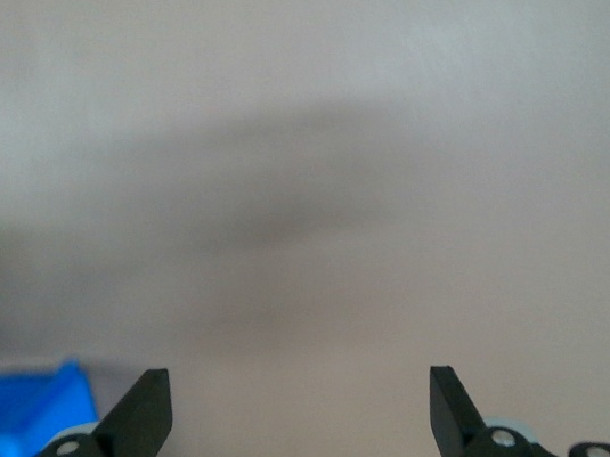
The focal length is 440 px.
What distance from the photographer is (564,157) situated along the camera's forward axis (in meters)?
0.47

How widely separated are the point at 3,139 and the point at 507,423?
28.56 inches

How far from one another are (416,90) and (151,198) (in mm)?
344

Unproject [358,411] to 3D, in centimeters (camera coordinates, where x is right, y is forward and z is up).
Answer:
(7.4, 60.9, -25.2)

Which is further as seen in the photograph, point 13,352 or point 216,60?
point 13,352

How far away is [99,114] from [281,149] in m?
0.22

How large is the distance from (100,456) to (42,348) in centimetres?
64.7

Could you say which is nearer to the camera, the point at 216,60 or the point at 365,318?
the point at 216,60

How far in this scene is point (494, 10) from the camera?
43.7cm

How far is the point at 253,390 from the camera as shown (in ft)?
2.04

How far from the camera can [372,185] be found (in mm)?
511

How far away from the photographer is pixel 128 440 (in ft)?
0.40

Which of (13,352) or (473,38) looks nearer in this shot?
(473,38)

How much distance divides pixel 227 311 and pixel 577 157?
1.514 ft

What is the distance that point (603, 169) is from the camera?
18.40 inches

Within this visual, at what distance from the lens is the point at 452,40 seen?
451mm

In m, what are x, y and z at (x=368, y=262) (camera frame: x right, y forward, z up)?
(0.079, 0.541, -0.042)

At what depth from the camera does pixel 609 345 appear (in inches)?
20.79

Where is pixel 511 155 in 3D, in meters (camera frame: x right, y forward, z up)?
(0.231, 0.478, 0.082)

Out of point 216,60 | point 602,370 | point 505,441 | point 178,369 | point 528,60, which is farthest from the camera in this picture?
point 178,369

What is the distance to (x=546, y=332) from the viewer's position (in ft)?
1.75

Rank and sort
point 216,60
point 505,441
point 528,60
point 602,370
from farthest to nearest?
point 602,370
point 216,60
point 528,60
point 505,441

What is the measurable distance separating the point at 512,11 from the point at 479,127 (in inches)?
4.74
